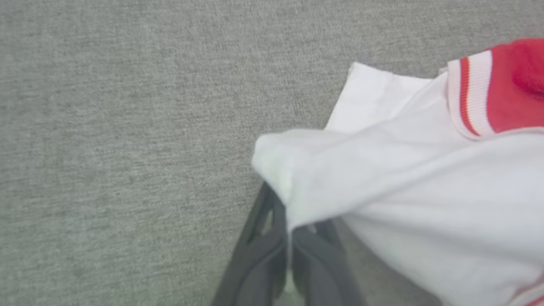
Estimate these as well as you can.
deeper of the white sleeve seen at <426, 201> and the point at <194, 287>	the point at <194, 287>
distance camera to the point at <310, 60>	6.6 inches
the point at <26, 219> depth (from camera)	5.3 inches
